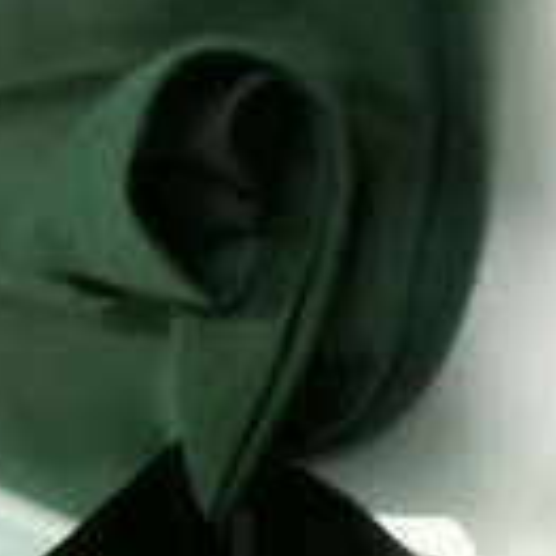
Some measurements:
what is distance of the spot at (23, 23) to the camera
22.7 centimeters
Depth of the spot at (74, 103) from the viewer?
22.8 centimeters
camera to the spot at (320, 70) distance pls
19.1 centimeters
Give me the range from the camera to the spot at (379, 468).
22.0 centimeters
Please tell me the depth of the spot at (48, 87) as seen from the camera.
23.1 centimeters
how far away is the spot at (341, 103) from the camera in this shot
18.9 centimeters
